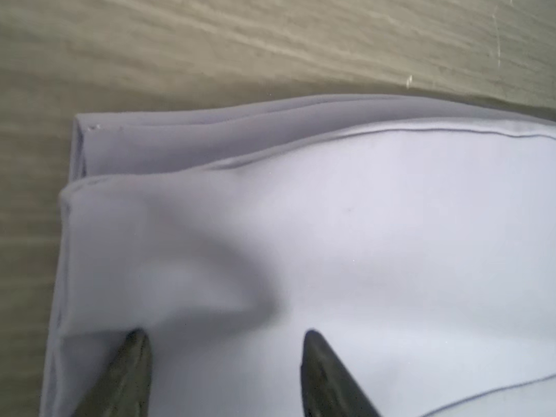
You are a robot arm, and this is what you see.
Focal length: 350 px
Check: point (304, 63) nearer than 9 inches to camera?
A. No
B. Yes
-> B
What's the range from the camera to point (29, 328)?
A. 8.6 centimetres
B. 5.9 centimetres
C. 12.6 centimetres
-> A
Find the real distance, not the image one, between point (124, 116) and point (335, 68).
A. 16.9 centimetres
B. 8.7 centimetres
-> B
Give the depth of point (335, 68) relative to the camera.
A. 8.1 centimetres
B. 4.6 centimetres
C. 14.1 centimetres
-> C
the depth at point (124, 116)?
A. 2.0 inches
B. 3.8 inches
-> B
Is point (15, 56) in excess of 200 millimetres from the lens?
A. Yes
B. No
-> B
